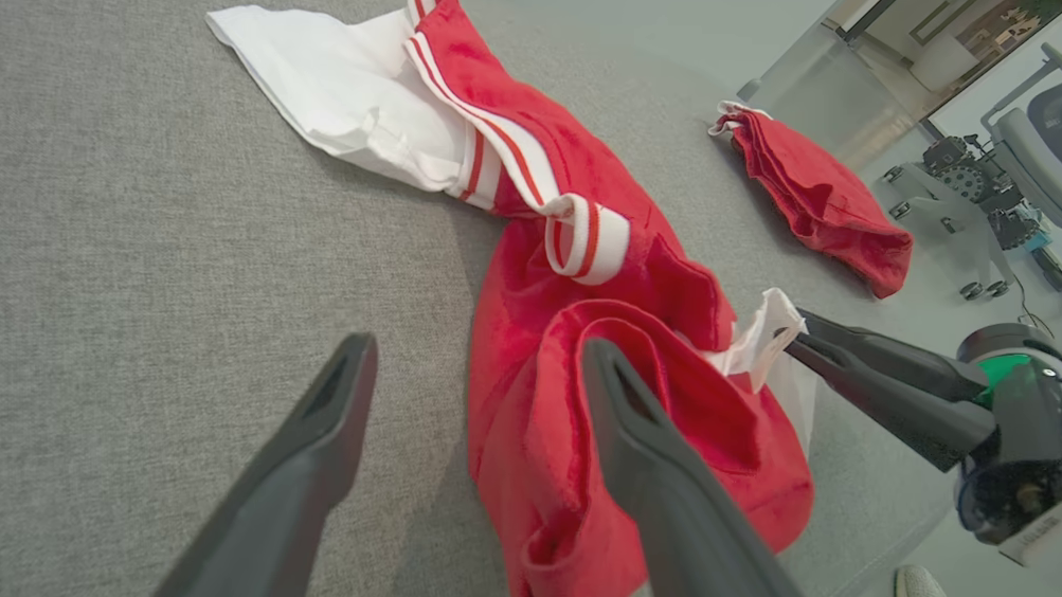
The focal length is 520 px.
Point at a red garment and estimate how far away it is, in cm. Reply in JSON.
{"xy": [842, 228], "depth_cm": 35.9}
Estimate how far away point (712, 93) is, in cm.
50.5
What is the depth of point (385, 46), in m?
0.262
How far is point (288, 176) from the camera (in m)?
0.197
